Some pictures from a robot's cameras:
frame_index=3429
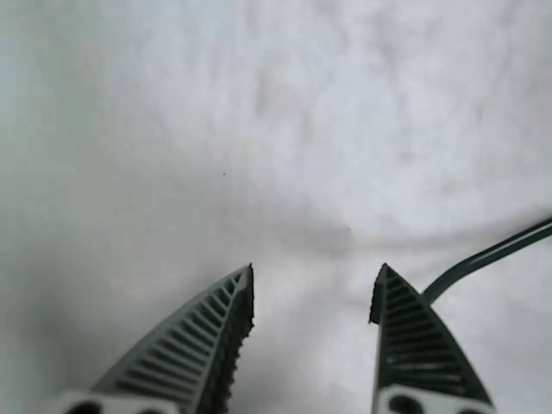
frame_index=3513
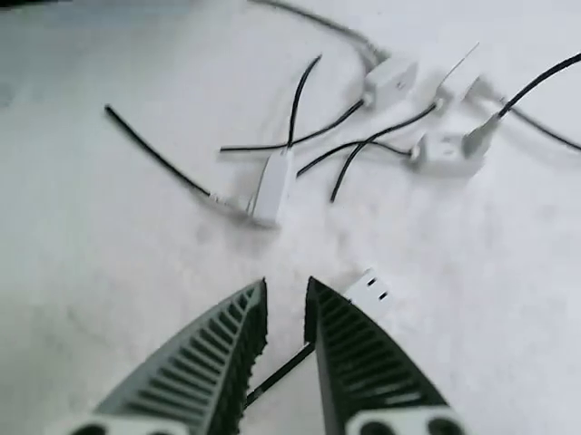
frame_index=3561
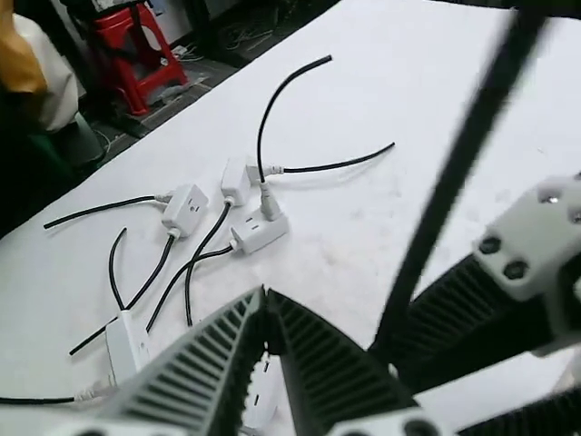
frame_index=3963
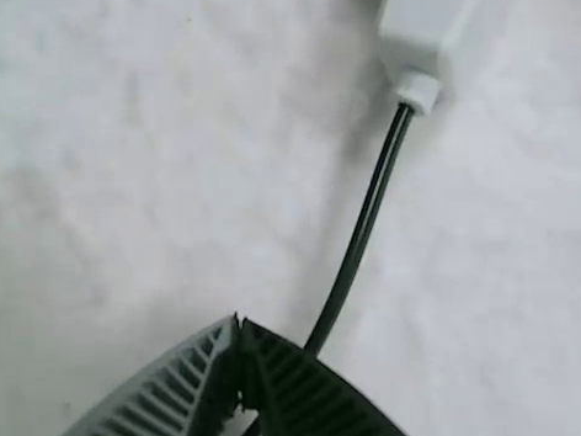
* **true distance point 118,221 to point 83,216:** 1.1 centimetres
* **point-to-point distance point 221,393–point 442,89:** 8.8 centimetres
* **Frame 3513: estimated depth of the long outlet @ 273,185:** 29.4 centimetres
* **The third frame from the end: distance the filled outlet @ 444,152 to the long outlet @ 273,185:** 14.0 centimetres
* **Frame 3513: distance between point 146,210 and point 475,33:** 34.3 centimetres
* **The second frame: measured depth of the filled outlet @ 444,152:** 32.4 centimetres
